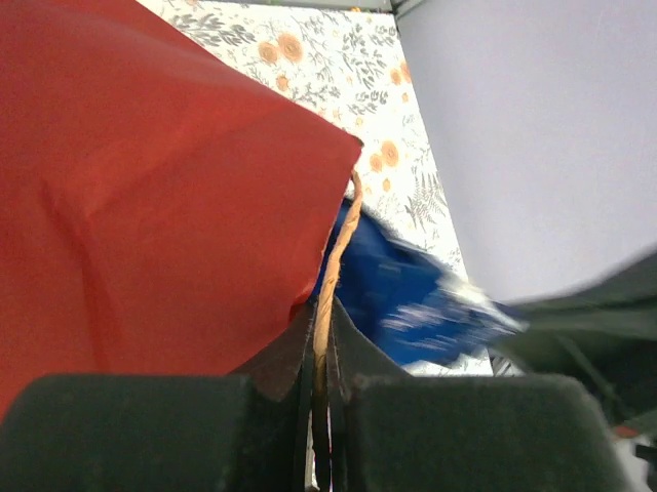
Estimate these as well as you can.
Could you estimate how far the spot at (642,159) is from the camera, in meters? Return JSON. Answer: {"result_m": 0.58}
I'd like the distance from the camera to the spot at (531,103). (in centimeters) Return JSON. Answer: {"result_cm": 65}
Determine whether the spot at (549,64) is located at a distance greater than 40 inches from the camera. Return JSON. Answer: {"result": false}
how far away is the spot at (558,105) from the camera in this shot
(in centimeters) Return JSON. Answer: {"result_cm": 62}
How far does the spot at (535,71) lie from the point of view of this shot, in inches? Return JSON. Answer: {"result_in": 25}
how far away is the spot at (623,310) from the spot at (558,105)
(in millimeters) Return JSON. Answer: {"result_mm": 565}
